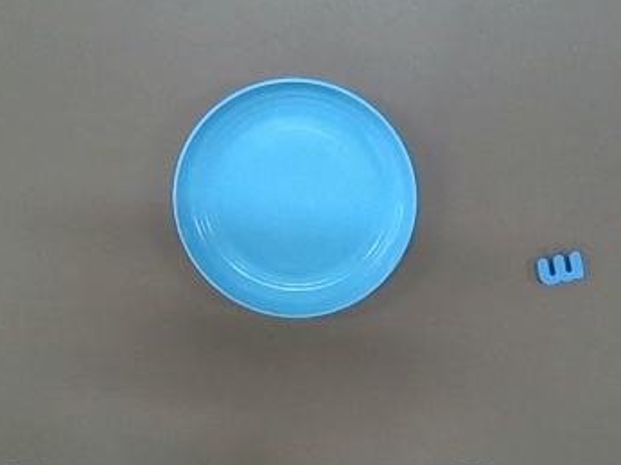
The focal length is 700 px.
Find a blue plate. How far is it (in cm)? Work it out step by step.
Position in the image: (295, 185)
Edge pixels: (174, 198), (415, 198)
Span in pixels = 415 - 174 = 241 px
Actual span: about 19.6 cm
Depth = focal length * actual span / span in pixels = 700 * 19.6 / 241 = 56.9 cm
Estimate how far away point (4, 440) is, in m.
0.65
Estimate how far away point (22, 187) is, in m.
0.60
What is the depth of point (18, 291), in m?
0.62
